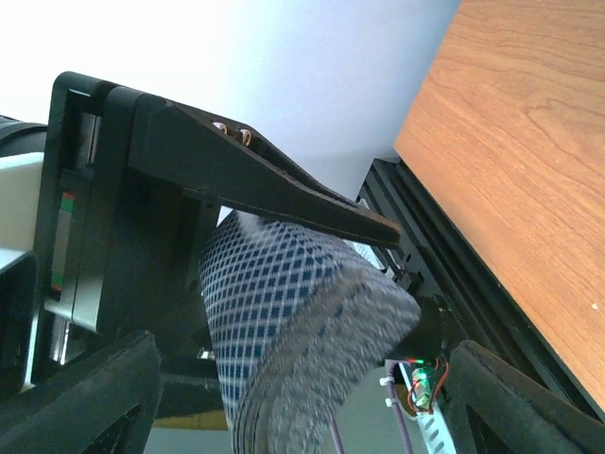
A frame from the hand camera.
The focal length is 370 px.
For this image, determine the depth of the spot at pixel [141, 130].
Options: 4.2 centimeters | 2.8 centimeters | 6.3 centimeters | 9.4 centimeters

9.4 centimeters

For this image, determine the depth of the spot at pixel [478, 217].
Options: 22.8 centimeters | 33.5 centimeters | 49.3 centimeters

33.5 centimeters

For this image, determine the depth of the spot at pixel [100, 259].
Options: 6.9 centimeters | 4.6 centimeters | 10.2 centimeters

10.2 centimeters

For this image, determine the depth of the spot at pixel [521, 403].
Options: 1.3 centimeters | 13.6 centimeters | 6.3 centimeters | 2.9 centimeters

6.3 centimeters

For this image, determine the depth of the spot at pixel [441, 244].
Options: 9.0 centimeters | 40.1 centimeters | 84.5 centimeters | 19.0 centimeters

40.1 centimeters

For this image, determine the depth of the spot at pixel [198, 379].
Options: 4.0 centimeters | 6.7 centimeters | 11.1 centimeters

11.1 centimeters

